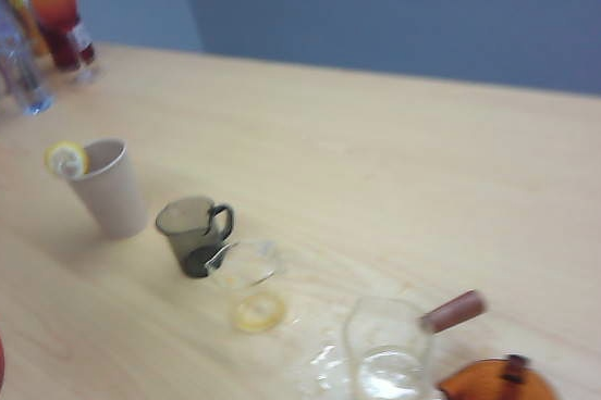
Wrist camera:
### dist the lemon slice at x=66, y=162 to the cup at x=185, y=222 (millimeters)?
approx 154 millimeters

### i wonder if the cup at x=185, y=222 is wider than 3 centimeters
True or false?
true

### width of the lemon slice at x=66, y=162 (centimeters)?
Around 4.4 centimeters across.

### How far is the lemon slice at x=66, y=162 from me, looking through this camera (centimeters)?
The camera is 53.7 centimeters from the lemon slice at x=66, y=162.

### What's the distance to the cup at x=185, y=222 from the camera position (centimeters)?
The cup at x=185, y=222 sits about 50.1 centimeters away.

